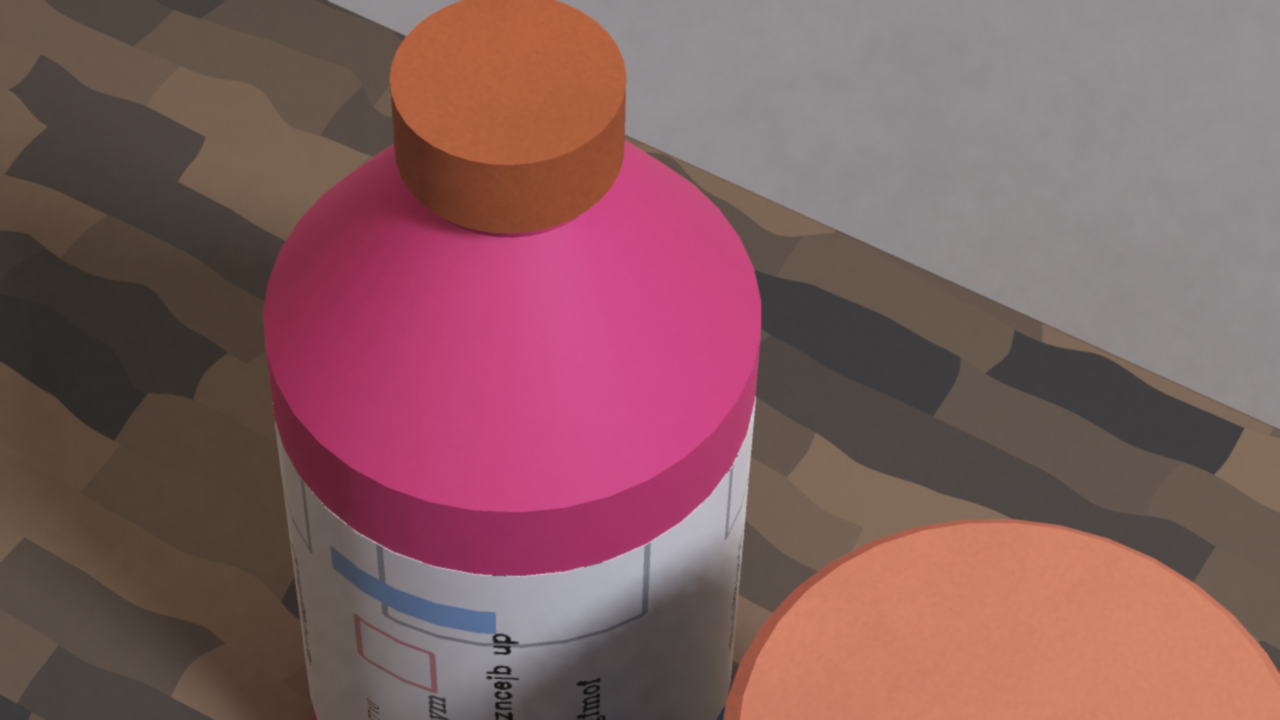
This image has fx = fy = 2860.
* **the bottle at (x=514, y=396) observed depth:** 14.7 in
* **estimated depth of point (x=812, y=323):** 21.1 in
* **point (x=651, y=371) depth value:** 15.0 in
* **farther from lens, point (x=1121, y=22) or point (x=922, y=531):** point (x=1121, y=22)
